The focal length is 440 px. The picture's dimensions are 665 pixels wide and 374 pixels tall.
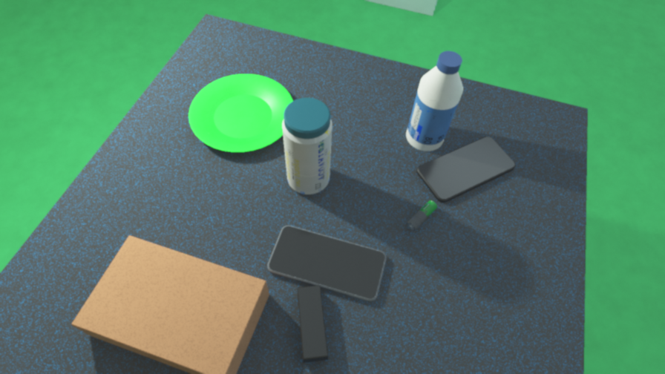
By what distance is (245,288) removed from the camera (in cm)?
50.1

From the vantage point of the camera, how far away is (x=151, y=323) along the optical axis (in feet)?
1.562

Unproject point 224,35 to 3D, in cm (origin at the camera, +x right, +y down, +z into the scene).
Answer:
(-19.8, -27.9, 80.6)

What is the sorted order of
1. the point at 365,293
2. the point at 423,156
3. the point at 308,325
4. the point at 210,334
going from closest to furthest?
1. the point at 210,334
2. the point at 308,325
3. the point at 365,293
4. the point at 423,156

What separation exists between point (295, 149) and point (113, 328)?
0.283 meters

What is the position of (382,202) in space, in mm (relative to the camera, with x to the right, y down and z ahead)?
(71, 23, 623)

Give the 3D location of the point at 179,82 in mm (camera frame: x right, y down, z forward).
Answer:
(-256, -175, 737)

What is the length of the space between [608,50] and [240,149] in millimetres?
1943

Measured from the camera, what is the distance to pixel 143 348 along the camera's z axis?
46.2cm

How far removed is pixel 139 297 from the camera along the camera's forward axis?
491mm

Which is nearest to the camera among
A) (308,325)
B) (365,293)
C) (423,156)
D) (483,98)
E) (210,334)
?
(210,334)

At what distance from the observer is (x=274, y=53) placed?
2.573ft

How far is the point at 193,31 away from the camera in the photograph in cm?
80.8

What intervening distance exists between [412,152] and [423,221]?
0.123 m

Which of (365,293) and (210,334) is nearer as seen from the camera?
(210,334)

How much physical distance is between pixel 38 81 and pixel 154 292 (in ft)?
5.347

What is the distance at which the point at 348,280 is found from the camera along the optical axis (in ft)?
1.805

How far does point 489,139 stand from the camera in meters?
0.681

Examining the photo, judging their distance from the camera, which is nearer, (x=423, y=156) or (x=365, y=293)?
(x=365, y=293)

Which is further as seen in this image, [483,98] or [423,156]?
[483,98]

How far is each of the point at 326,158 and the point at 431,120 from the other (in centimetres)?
16.6

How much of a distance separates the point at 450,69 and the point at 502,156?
184 mm

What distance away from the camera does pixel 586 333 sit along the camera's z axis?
1.254 m
